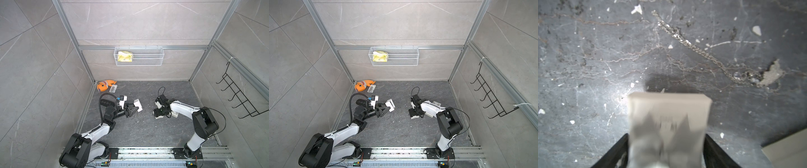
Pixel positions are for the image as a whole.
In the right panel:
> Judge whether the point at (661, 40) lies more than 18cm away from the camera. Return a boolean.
false
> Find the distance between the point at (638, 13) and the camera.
9cm
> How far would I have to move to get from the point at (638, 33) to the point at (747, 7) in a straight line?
10cm
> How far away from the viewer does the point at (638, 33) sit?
10cm
